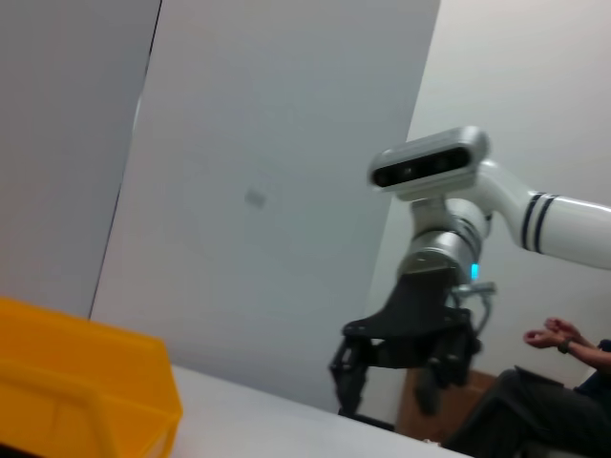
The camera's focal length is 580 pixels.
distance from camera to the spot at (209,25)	87.3 cm
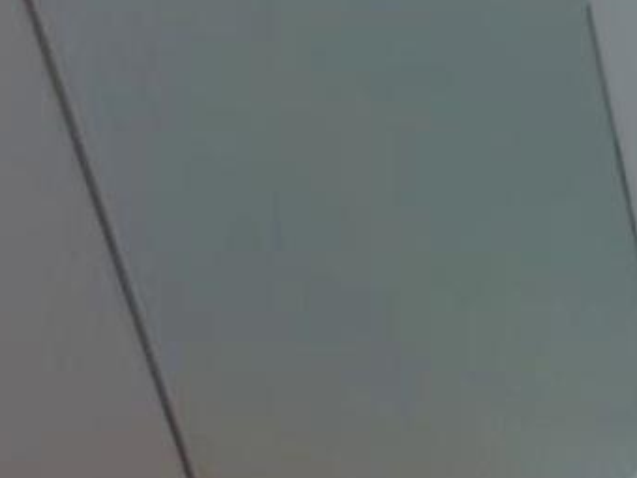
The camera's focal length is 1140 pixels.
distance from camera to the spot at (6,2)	42.0 cm
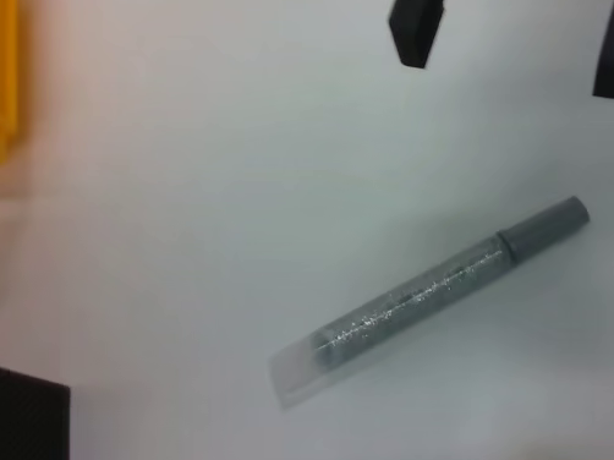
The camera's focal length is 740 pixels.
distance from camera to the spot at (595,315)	27.2 cm
